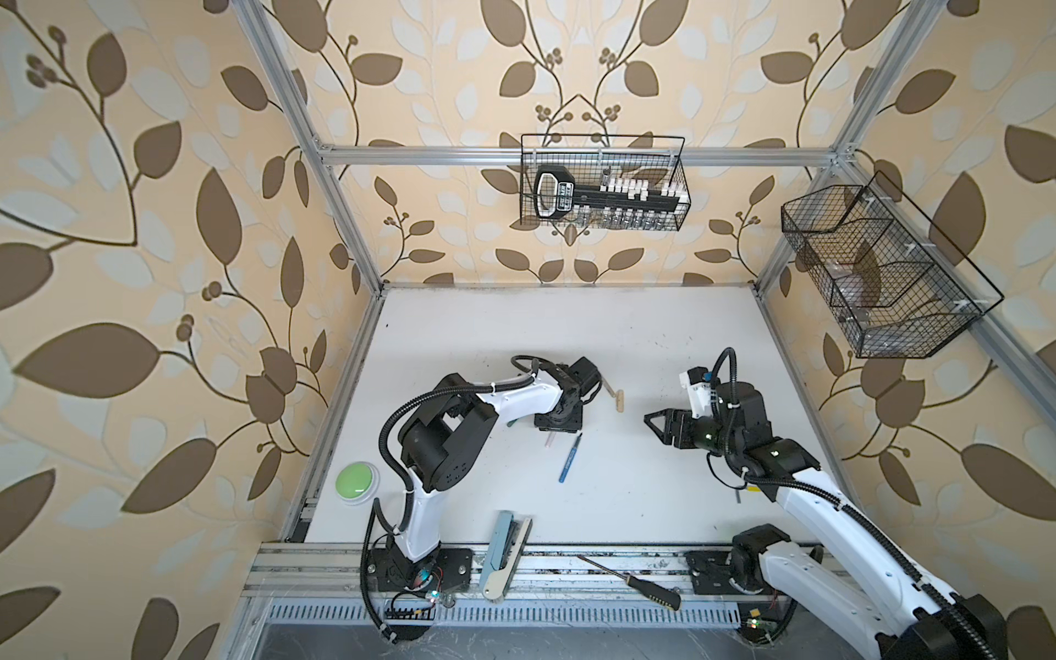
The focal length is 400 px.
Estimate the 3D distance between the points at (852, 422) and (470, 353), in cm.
91.5
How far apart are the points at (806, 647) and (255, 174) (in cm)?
130.1
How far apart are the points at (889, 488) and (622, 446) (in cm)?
52.4
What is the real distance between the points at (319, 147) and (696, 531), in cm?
115.1
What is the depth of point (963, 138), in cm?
66.6
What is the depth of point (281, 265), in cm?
84.0
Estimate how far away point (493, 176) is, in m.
0.989
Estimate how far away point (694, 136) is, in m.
0.909
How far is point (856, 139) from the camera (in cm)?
88.3
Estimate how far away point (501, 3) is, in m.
0.735
